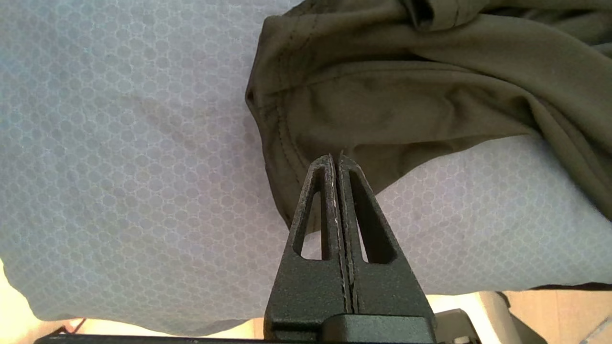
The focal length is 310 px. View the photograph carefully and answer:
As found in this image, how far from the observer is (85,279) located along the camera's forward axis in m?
0.19

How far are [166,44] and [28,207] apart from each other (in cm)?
12.4

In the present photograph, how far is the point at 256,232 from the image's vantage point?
183mm

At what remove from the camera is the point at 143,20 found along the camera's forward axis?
0.549 feet

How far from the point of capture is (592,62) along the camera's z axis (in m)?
0.16

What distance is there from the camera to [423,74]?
16.2cm

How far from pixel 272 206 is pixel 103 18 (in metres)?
0.14

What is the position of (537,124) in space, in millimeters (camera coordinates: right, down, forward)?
(128, -28, 171)

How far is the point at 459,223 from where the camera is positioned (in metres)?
0.19

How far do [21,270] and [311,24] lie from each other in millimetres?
225

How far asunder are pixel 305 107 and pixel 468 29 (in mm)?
91

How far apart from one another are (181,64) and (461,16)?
5.73 inches

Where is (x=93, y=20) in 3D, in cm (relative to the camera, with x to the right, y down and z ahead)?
(-11.5, -8.4, 16.7)

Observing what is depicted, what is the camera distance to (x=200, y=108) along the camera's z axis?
170 millimetres

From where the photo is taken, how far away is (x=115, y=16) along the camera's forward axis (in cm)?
16.7

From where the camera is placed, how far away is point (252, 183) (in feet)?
0.58

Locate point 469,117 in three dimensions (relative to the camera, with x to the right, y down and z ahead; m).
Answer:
(0.089, -0.032, 0.169)

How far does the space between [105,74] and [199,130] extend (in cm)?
5.8
